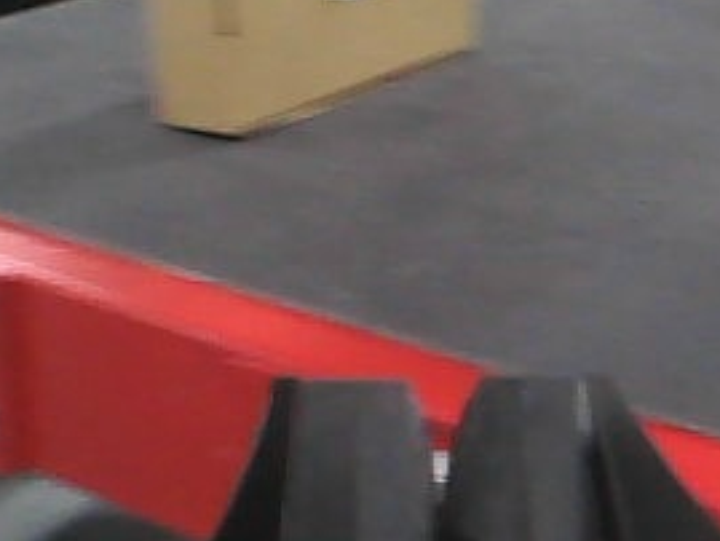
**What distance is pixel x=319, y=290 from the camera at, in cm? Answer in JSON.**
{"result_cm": 52}

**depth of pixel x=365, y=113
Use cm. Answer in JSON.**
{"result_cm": 73}

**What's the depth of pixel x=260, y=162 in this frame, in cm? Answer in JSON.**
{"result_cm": 66}

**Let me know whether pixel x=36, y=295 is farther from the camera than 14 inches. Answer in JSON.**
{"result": true}

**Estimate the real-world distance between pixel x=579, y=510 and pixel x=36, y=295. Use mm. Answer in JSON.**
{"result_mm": 453}

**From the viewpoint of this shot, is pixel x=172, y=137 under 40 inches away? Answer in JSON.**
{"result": true}

